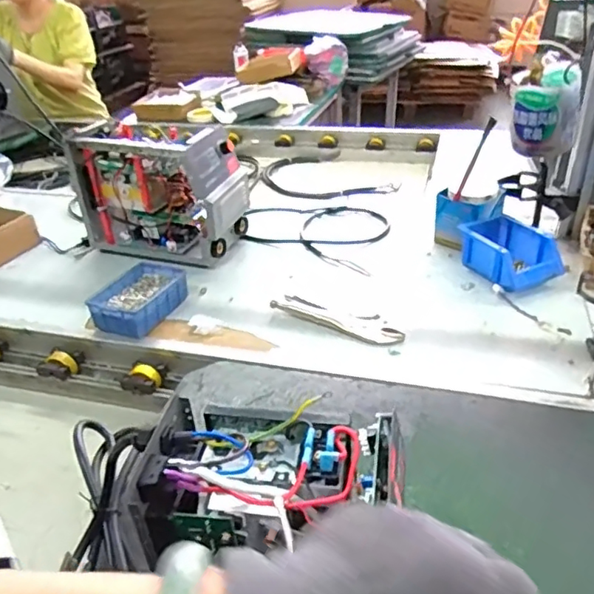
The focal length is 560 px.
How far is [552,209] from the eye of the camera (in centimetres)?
102.9

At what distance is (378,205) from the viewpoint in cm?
138.6

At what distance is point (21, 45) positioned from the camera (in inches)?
75.51

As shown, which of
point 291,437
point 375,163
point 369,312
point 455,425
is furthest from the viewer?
point 375,163

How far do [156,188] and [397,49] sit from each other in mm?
1822

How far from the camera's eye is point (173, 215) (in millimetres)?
1041

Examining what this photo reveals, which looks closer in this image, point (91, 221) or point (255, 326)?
point (255, 326)

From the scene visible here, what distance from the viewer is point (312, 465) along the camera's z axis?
0.455 m

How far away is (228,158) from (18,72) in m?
1.175

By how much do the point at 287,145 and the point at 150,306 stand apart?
1030mm

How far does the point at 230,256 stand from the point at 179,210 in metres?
0.127

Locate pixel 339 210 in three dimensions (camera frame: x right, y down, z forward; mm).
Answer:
(93, -188, 1225)

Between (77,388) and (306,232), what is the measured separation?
1.735ft

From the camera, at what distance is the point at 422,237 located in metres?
1.122

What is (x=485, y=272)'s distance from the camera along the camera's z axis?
943mm

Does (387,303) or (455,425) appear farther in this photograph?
(387,303)

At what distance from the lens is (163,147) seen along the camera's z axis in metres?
0.956

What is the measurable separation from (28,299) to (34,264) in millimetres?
87

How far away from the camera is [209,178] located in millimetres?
979

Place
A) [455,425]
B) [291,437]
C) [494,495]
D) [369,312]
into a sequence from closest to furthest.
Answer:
[291,437] < [494,495] < [455,425] < [369,312]

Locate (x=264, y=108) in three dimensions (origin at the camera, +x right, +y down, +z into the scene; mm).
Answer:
(-109, -641, 1903)

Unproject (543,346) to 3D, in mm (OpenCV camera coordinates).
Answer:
(347, 70, 789)

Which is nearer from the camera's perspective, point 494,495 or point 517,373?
point 494,495
